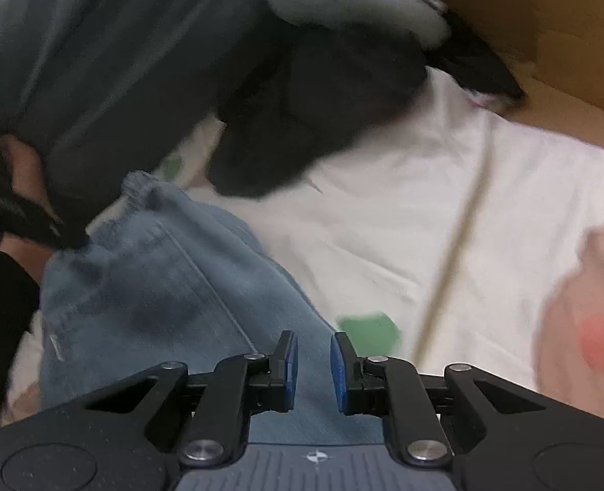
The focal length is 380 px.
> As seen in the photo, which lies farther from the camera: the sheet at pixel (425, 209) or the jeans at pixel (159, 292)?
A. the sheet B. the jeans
A
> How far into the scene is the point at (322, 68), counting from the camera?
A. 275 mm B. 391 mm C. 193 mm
B
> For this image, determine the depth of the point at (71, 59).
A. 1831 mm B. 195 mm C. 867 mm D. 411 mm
D
